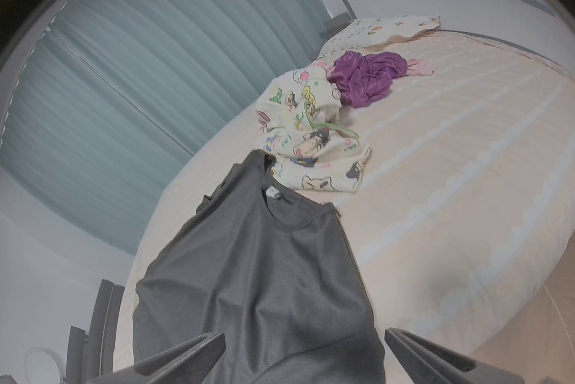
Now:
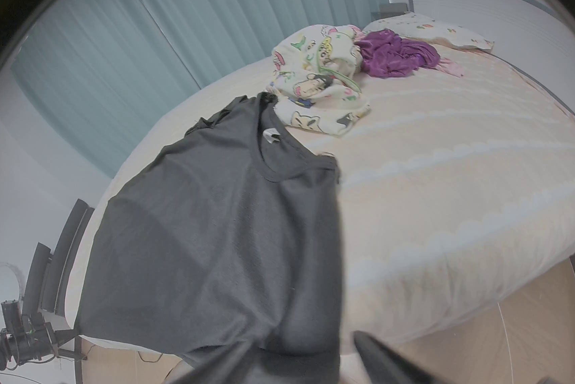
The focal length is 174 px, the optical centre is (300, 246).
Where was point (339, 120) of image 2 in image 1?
[348, 174]
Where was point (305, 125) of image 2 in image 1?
[318, 187]
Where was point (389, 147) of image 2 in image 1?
[405, 190]
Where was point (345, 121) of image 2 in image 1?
[355, 173]
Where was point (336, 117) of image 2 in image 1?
[344, 171]
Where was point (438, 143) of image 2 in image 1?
[447, 169]
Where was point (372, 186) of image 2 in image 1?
[405, 242]
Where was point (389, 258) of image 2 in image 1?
[439, 308]
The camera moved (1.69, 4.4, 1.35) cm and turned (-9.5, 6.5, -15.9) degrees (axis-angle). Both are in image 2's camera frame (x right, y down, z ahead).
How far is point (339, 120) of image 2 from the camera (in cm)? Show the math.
Same point in image 1: (348, 174)
Lens distortion: too large to triangulate
Depth by eye ≈ 16.9 cm
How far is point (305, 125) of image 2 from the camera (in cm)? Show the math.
Same point in image 1: (318, 187)
Lens distortion: too large to triangulate
Depth by eye ≈ 18.2 cm
